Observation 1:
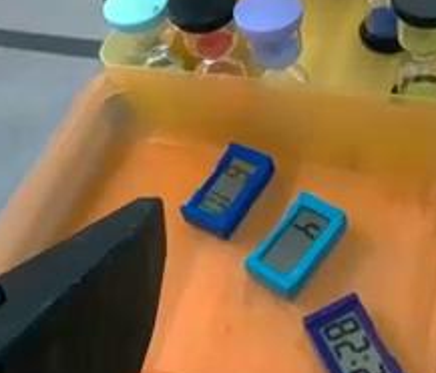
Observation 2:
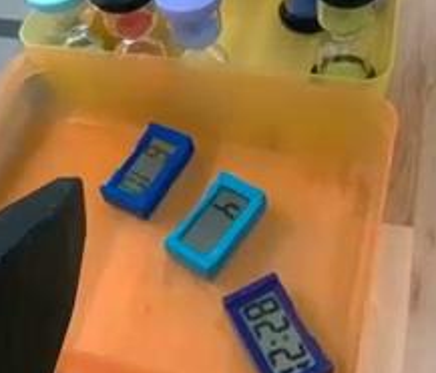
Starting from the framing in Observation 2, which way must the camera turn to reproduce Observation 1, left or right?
left
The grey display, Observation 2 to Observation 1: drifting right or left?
right
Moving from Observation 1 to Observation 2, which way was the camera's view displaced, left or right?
right
